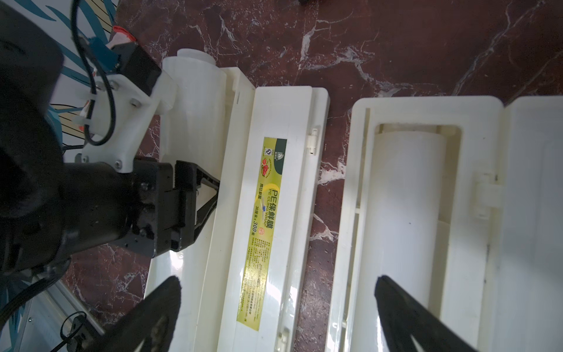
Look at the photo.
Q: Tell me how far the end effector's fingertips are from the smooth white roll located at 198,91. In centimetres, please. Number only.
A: 19.2
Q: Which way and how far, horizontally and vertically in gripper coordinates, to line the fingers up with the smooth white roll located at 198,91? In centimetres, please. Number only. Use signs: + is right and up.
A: -8.5, 6.7
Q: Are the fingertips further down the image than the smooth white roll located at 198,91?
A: yes
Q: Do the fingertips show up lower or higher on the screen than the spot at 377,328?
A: higher
